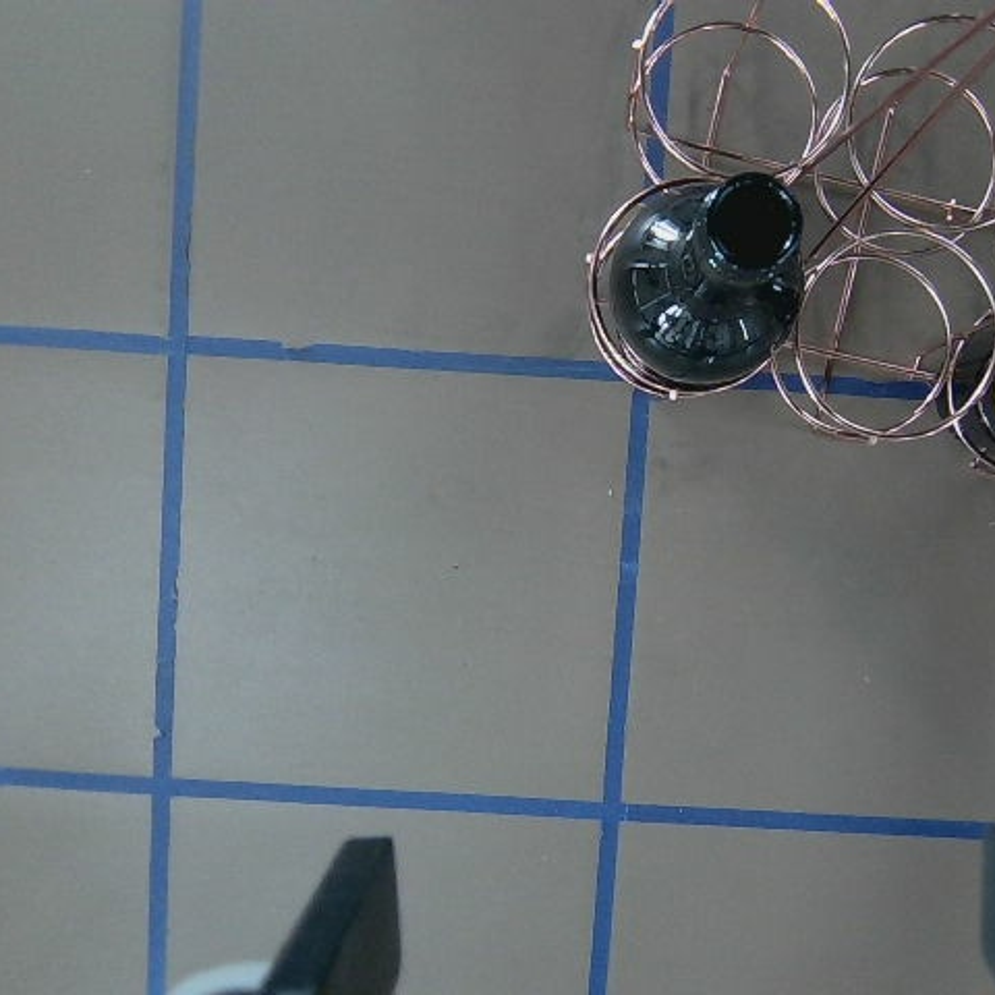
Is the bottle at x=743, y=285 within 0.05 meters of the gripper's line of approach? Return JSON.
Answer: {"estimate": false}
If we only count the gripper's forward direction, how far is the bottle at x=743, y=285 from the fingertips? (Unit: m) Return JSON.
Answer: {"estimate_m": 0.112}
